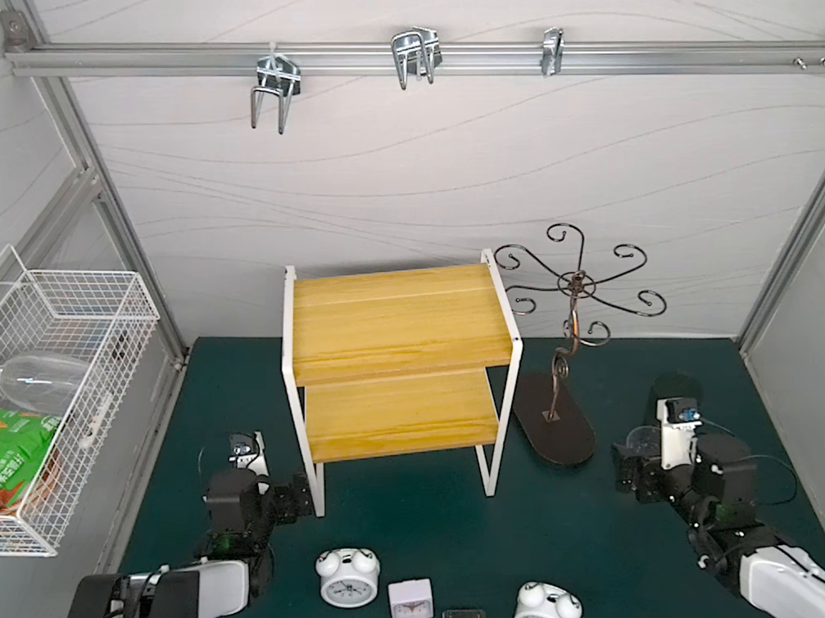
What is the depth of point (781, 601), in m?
0.571
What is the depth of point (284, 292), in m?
0.800
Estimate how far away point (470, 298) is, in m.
0.837
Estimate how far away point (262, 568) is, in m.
0.717
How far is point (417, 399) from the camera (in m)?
0.935
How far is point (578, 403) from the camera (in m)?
1.124
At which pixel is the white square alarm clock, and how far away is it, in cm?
(412, 600), 84.2 cm
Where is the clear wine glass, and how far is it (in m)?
(45, 383), 0.659 m
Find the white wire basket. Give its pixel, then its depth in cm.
(2, 426), 59.0 cm
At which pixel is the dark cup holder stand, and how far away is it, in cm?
(560, 419), 109.6 cm
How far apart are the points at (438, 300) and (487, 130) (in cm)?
30.5
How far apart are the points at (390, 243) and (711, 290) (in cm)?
63.6
